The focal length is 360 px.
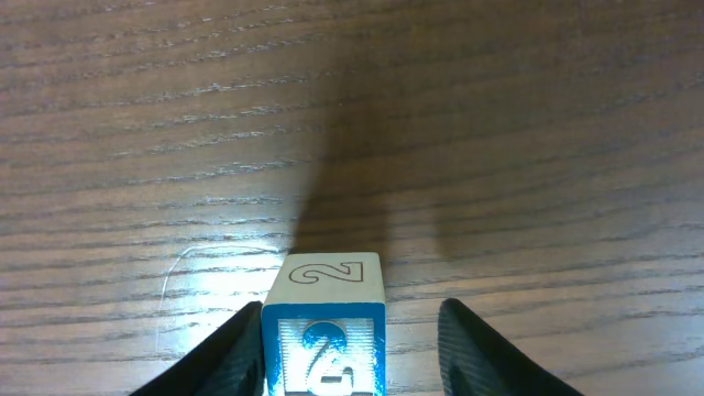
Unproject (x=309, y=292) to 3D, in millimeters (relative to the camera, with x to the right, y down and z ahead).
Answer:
(-9, 23, 85)

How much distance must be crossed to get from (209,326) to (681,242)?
0.513 feet

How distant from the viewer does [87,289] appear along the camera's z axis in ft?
0.394

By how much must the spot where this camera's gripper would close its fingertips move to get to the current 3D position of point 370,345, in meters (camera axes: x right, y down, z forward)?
(0.005, -0.001, -0.015)

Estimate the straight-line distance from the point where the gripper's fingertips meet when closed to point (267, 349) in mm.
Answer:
23

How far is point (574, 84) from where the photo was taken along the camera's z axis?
10.2cm

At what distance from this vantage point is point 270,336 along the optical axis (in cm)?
8.1

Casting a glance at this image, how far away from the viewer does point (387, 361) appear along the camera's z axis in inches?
4.88

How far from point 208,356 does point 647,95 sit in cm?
13.3

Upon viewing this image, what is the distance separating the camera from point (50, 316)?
0.123 meters

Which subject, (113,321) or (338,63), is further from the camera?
(113,321)

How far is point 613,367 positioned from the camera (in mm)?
123

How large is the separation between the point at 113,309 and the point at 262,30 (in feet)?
0.344

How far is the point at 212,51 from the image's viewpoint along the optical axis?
0.336ft

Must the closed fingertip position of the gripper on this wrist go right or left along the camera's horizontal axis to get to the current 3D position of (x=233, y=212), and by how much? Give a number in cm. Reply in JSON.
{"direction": "left", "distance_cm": 3.6}

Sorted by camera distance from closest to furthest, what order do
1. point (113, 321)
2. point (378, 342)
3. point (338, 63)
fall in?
1. point (378, 342)
2. point (338, 63)
3. point (113, 321)

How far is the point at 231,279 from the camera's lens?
118 mm

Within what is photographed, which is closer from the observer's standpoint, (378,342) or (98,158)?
(378,342)

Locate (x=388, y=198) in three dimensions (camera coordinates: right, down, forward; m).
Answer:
(0.012, 0.001, 0.111)

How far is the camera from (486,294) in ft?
0.385

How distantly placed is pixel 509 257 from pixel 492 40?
0.218 ft

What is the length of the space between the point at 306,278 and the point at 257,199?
0.033 meters

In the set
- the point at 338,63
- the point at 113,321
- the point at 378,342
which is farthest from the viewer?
the point at 113,321

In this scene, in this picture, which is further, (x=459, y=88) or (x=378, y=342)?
(x=459, y=88)

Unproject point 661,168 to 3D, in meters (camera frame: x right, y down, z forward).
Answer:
(0.095, -0.008, 0.107)

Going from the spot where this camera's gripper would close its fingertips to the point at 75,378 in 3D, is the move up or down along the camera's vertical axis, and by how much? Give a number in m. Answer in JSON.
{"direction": "down", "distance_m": 0.031}

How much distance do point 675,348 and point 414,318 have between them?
0.090m
